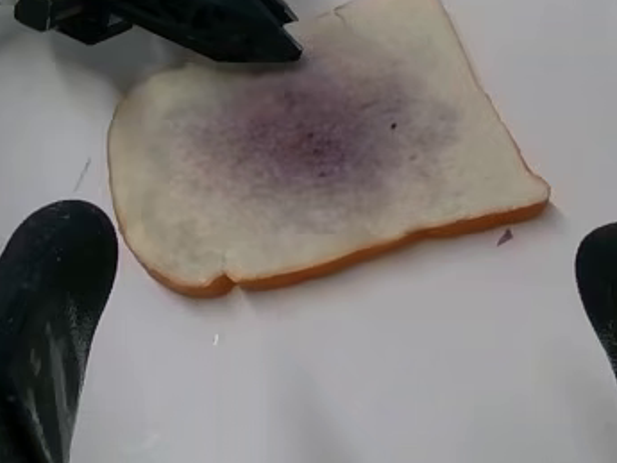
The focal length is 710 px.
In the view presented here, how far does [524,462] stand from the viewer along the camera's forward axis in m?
0.191

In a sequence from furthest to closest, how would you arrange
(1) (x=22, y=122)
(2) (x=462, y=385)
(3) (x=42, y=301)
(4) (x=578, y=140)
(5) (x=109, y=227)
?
(1) (x=22, y=122), (4) (x=578, y=140), (2) (x=462, y=385), (5) (x=109, y=227), (3) (x=42, y=301)

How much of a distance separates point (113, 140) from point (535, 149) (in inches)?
5.77

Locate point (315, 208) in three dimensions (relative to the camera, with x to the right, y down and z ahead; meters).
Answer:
(0.002, -0.007, 0.225)

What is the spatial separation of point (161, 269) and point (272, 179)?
4.6 centimetres

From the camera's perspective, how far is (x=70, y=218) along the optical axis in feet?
0.309

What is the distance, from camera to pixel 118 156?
24.6 cm

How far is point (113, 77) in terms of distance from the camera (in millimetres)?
280

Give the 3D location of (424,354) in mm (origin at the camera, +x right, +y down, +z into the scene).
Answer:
(34, 36, 209)

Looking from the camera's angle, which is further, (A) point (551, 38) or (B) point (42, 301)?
(A) point (551, 38)

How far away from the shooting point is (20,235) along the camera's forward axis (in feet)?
0.294

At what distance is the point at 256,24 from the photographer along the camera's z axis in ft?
0.805

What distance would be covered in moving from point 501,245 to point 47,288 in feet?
0.558

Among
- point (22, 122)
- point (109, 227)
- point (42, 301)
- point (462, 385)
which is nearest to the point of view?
point (42, 301)

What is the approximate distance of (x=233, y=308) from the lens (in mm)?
224

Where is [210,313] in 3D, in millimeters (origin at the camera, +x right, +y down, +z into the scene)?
(-31, 26, 224)

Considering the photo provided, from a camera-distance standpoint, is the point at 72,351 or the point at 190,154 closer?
the point at 72,351

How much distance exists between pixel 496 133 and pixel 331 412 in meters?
0.103

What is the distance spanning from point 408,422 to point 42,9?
18.9 cm

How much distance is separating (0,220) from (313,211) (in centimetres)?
11.8

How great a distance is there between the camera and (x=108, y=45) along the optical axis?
289 millimetres

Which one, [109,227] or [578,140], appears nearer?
[109,227]

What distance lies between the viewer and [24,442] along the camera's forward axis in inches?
2.78
